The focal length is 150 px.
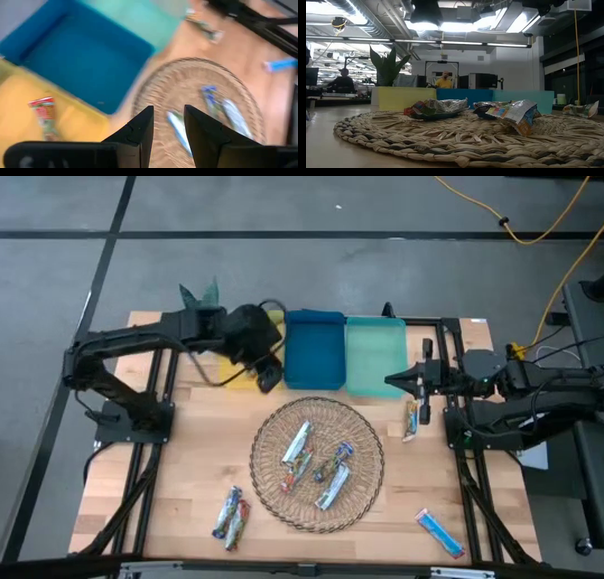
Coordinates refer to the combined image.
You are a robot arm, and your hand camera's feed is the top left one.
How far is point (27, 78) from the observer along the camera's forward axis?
12.80 inches

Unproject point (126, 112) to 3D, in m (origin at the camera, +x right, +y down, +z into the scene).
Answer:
(-0.058, 0.063, 0.361)

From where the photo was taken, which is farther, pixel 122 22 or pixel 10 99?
pixel 122 22

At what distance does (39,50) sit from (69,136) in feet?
0.70

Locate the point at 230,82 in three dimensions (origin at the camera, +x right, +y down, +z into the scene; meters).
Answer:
(0.242, -0.009, 0.453)

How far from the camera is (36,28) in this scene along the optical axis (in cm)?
33.1

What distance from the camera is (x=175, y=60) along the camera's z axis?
17.04 inches

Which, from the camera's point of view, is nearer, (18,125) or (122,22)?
(18,125)

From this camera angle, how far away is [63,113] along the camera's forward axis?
327 millimetres

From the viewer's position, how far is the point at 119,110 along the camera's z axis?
35.9 centimetres

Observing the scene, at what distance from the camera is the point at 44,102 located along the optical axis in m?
0.31

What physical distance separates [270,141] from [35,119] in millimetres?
609

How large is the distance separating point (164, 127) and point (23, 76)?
0.34 m

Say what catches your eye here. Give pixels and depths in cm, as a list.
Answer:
- yellow tray (19,100): 31.3 cm

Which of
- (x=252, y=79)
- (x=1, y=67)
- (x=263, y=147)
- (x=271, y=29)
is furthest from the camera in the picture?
(x=271, y=29)

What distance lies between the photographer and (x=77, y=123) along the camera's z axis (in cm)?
32.8

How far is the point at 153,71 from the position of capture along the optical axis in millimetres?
409

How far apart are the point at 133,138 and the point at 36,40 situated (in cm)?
40.6
